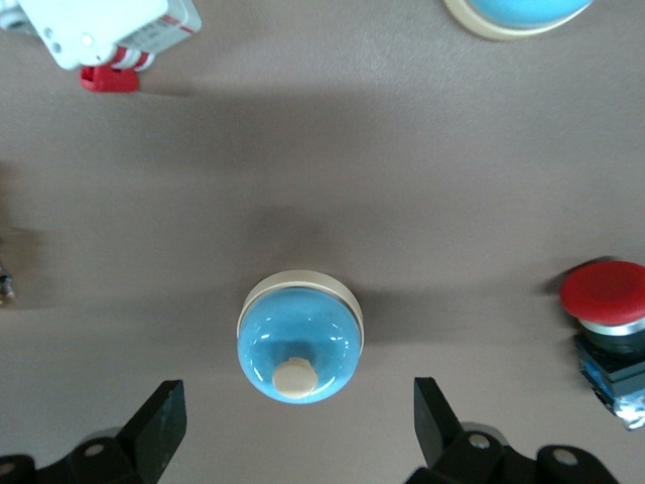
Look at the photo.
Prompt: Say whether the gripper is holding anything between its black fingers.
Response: No, it's holding nothing.

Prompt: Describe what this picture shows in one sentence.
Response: A blue dome-shaped object with a cream rim and knob sits on a plain grey-beige surface between two black gripper fingers, with a red push button to the right, a white device with a red part at the top left, and another blue object partly visible at the top.

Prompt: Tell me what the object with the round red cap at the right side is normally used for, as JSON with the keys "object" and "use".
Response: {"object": "push button", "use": "pressing to operate a switch, such as stopping a machine"}

Prompt: distance camera the spot at (34, 144)
No need to be exact.
Response: I'd say 7 inches.

